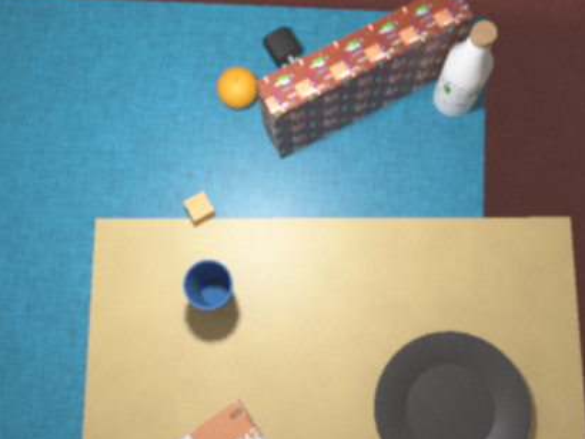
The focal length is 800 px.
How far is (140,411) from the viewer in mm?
1133

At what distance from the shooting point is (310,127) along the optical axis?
1.124 meters

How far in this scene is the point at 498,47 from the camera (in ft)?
7.065

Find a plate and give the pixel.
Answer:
(453, 411)

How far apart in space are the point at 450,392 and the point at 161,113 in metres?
0.587

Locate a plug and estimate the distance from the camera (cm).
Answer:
(281, 47), 119.7 cm

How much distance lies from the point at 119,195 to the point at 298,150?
27.8 cm

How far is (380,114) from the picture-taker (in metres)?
1.210

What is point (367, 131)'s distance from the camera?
1.205 m

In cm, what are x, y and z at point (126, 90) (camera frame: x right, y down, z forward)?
(-25.7, -20.0, 123.0)

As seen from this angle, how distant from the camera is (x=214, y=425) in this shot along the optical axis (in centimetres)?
105.4

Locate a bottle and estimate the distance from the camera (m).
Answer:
(465, 71), 1.056 m

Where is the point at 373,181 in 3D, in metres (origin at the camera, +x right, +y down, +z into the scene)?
(0.119, -0.056, 1.190)

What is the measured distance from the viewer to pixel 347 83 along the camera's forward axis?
102.7 centimetres

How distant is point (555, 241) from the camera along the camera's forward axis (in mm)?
1163
